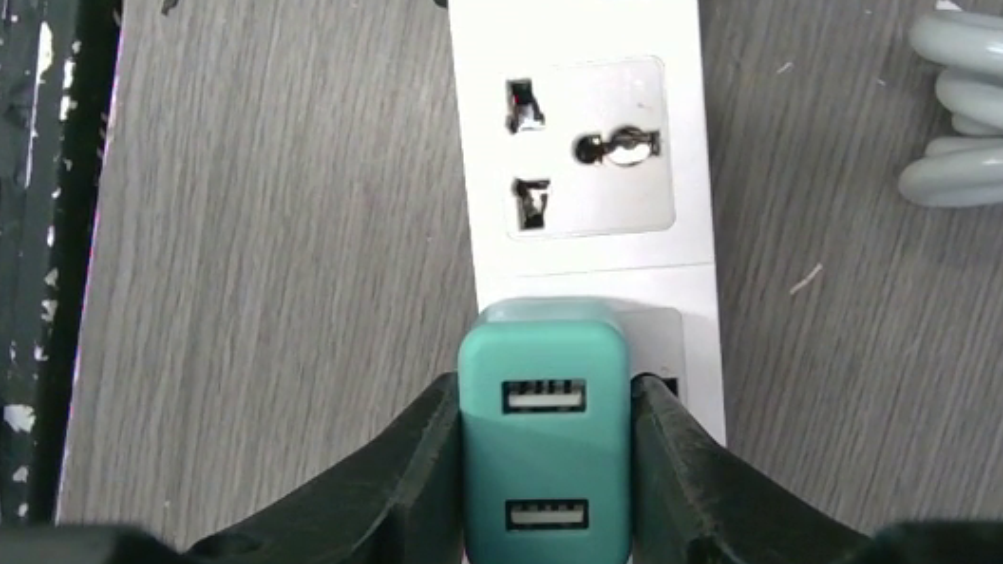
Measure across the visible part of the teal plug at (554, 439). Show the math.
Physical size ≈ 2.5 cm
Endpoints: (462, 439), (629, 439)
Size in pixels = 629 - 462 = 167 px
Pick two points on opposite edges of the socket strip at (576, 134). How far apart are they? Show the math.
Physical size ≈ 4.8 cm
Endpoints: (463, 143), (705, 125)
Size in pixels = √((705 - 463)² + (143 - 125)²) = 243 px
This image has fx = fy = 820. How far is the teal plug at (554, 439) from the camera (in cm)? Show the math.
Depth = focal length × physical size / size in pixels = 820 × 2.5 / 167 = 12.3 cm
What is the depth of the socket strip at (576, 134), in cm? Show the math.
Depth = focal length × physical size / size in pixels = 820 × 4.8 / 243 = 16.2 cm
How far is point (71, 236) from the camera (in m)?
0.211
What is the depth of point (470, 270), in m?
0.201
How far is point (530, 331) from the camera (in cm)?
12.1
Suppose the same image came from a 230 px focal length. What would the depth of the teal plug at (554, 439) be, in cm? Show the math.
Depth = focal length × physical size / size in pixels = 230 × 2.5 / 167 = 3.4 cm
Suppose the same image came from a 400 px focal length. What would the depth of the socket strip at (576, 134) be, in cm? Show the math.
Depth = focal length × physical size / size in pixels = 400 × 4.8 / 243 = 7.9 cm
